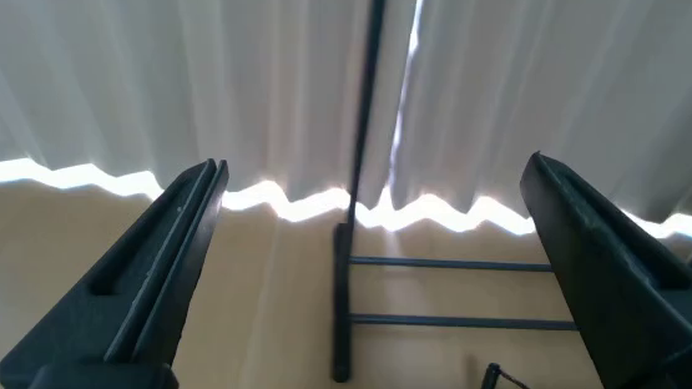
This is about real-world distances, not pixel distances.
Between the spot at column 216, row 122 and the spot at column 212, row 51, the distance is 7.3 inches.
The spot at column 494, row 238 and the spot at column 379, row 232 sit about 12.3 inches from each other.
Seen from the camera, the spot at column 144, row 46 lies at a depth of 35.3 inches.
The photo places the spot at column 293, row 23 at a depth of 33.9 inches.
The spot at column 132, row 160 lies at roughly 42.7 inches from the camera.
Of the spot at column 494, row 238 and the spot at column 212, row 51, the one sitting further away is the spot at column 494, row 238.
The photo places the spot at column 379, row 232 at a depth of 42.9 inches.
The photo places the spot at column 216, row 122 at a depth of 40.4 inches.
